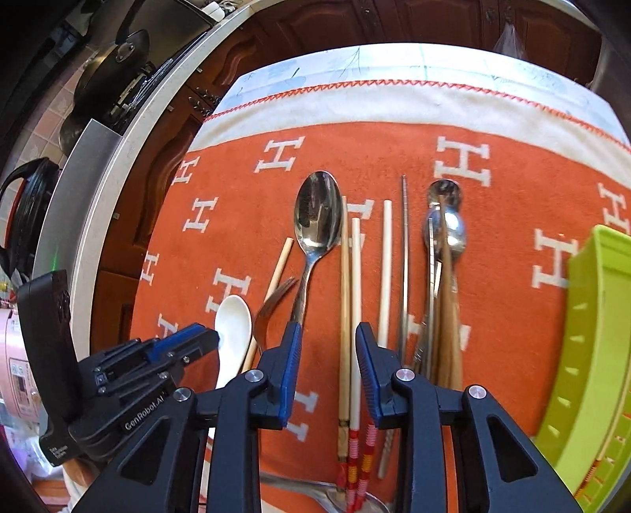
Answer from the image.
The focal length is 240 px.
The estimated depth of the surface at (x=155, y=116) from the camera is 305 mm.
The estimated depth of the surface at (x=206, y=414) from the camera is 64 mm.
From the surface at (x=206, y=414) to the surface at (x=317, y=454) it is 141 mm.
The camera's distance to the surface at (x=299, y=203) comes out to 196 mm.
